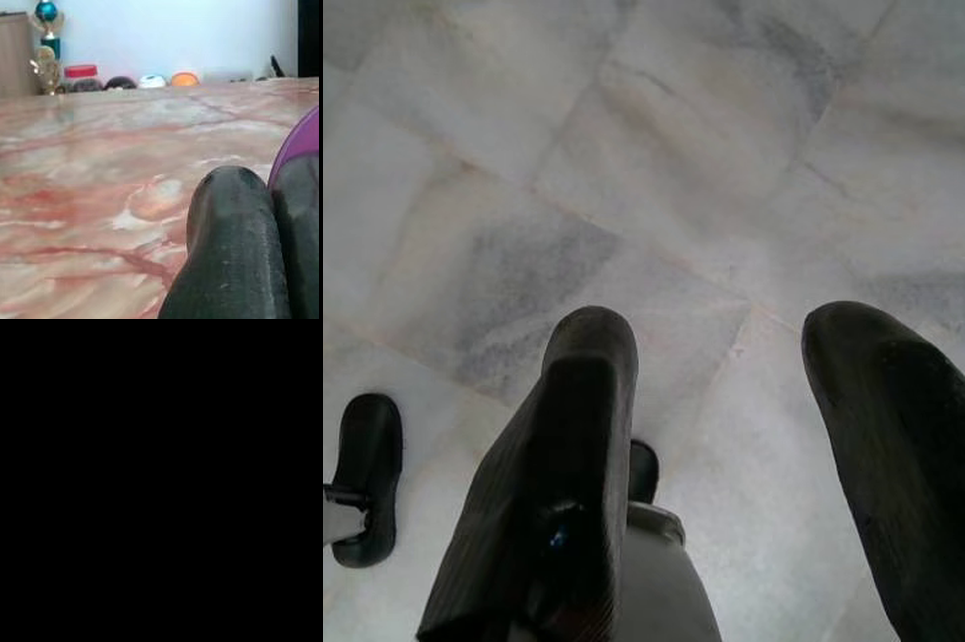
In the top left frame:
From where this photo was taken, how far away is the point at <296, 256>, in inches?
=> 2.7 inches.
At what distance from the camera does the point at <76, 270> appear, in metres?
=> 0.394 metres.
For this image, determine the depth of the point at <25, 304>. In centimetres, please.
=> 36.0 centimetres.
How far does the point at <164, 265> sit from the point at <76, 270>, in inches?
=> 2.7 inches.
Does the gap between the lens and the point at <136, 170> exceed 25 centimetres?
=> Yes.
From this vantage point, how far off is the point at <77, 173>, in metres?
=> 0.606 metres.
